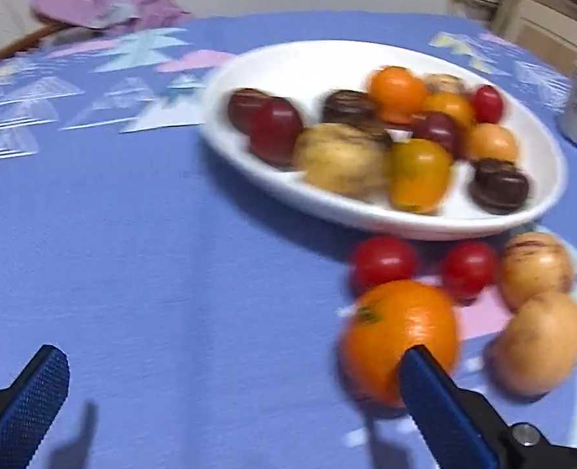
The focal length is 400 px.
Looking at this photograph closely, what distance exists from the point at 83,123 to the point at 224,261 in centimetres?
20.1

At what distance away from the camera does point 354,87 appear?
1.097 ft

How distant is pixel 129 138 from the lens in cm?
27.6

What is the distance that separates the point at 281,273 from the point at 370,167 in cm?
6.6

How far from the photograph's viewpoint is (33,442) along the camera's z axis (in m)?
0.07

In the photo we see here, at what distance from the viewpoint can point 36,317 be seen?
0.16 meters

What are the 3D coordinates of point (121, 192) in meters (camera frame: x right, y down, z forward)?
(-0.101, -0.026, 0.229)

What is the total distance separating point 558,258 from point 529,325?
0.05 metres

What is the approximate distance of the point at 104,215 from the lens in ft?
0.70

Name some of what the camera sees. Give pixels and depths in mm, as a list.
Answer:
- blue table (139,291): 177 mm
- orange (397,336): 126 mm

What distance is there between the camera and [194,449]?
127mm

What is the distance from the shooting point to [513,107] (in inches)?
11.18

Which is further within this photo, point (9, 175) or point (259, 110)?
point (9, 175)

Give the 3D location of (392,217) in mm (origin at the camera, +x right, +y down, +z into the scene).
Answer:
(44, -7, 166)

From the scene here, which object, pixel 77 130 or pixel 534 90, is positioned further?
pixel 534 90

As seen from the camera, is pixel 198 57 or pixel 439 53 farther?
pixel 439 53

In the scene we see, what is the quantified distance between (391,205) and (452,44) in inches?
15.47

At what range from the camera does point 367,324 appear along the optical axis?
133 millimetres
